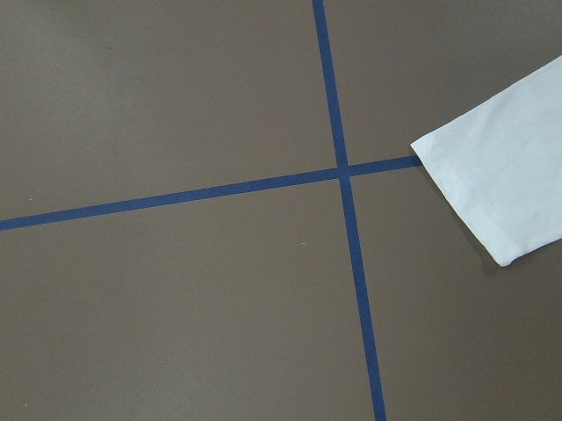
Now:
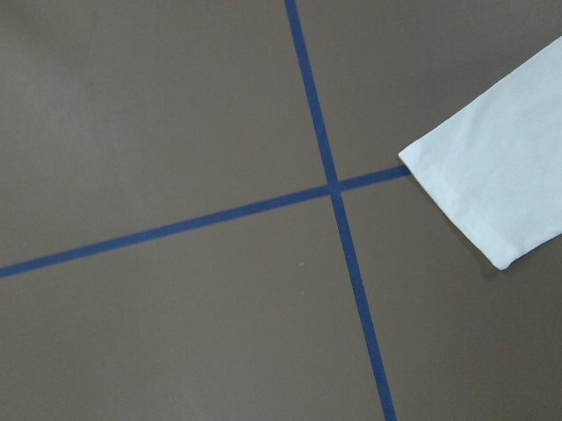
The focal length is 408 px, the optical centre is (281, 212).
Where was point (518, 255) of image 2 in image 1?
[520, 254]
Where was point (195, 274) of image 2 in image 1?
[196, 245]
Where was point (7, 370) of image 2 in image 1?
out of view
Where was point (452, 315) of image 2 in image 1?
[449, 308]
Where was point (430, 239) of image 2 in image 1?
[435, 230]
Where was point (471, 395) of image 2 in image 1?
[461, 388]
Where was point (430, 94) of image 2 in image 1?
[449, 87]
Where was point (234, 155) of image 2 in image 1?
[246, 130]
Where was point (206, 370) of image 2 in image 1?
[199, 341]
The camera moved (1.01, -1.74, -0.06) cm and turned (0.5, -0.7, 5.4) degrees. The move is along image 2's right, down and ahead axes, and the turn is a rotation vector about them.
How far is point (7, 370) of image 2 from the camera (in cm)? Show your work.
In image 1: out of view, so can't triangulate
Depth by eye ~ 40.2 cm
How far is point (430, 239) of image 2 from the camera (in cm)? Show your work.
In image 1: (435, 230)
Lens distortion: small
With the camera's turn undone = (435, 230) rotated by (-0.5, 0.7, -5.4) degrees = (442, 219)
Shift in y = 219 - 239 = -20 px
Pixels from centre = 219 - 212 = 7 px
Depth = (focal length * move down - pixels from centre * move ahead) / shift = (408 * (-1.74) - 7 * (-0.06)) / (-20) = (-709.92 - (-0.42)) / (-20) = -709.5 / (-20) = 35.5 cm
